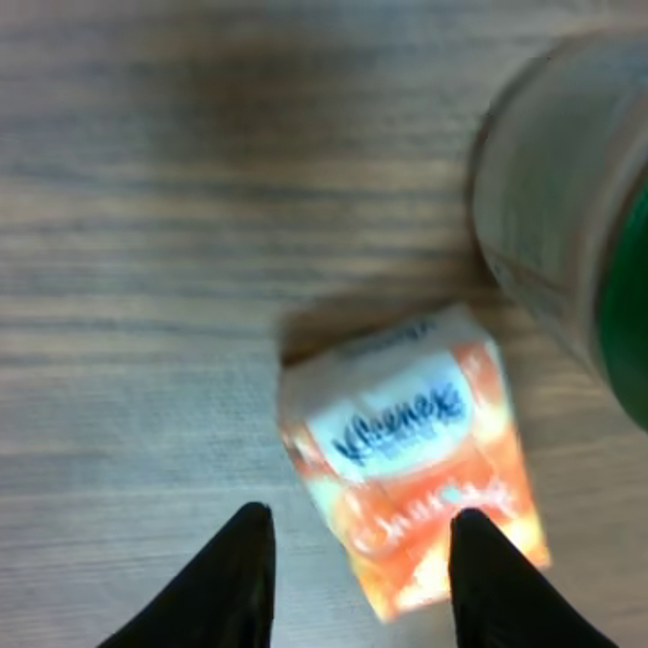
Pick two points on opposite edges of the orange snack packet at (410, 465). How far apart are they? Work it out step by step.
Actual span ≈ 4.9 cm
Endpoints: (314, 499), (515, 430)
Span in pixels = √((515 − 314)² + (499 − 430)²) = 213 px
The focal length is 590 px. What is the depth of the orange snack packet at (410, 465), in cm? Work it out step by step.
Distance = focal length × actual span ÷ span in pixels = 590 × 4.9 ÷ 213 = 13.6 cm
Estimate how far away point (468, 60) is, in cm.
12.5
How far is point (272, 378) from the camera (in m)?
0.151
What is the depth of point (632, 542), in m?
0.200
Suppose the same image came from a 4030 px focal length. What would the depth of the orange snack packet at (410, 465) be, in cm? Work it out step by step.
Distance = focal length × actual span ÷ span in pixels = 4030 × 4.9 ÷ 213 = 92.7 cm
